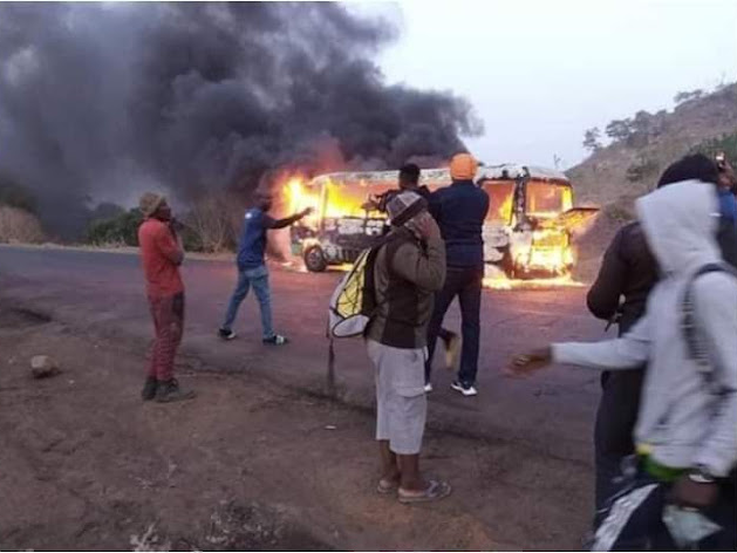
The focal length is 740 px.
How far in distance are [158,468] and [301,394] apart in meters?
1.52

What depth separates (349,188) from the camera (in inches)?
650

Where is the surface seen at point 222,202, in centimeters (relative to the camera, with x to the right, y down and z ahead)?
(-467, -237, 2349)

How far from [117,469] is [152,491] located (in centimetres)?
52

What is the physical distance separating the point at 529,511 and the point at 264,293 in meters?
4.17

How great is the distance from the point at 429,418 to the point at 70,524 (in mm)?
2294

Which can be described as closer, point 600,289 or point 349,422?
point 600,289

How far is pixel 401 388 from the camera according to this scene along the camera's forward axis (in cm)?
373

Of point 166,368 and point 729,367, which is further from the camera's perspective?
point 166,368

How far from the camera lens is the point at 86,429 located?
18.1 ft

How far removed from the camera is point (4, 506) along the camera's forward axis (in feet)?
13.9

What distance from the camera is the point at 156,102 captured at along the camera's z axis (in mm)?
27606

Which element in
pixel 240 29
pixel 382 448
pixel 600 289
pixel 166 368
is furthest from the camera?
pixel 240 29

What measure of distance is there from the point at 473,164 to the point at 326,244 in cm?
1181

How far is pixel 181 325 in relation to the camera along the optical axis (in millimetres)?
6004

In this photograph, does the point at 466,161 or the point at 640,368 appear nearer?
the point at 640,368

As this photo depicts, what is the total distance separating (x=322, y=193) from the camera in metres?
16.9

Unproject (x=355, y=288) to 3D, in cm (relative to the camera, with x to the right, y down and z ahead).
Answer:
(-7, 6, 389)

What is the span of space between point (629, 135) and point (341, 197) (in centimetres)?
2390

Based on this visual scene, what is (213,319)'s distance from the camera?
9.32 meters

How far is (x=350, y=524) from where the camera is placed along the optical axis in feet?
12.2

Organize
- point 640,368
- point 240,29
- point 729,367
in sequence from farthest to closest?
point 240,29
point 640,368
point 729,367

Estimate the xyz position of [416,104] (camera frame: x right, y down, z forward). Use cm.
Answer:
(170, -607, 2604)
